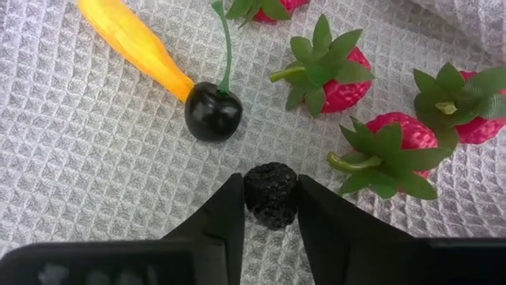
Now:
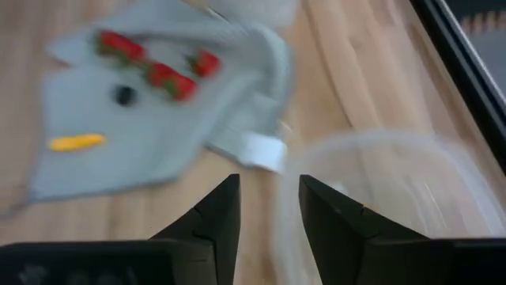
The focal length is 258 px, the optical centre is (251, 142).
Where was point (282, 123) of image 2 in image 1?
out of view
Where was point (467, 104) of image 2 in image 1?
out of view
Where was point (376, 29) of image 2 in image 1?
out of view
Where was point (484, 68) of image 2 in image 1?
out of view
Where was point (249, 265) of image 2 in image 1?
out of view
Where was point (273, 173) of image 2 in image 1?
out of view
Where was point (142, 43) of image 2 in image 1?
out of view
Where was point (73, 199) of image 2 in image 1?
out of view
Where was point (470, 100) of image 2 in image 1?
out of view
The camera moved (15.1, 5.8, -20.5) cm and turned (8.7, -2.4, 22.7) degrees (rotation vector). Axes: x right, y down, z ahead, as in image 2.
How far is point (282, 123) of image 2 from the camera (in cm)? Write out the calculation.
In image 1: out of view, so can't triangulate
Depth ≈ 29.4 cm
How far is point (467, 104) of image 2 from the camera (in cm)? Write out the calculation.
In image 1: out of view, so can't triangulate
Depth ≈ 27.9 cm
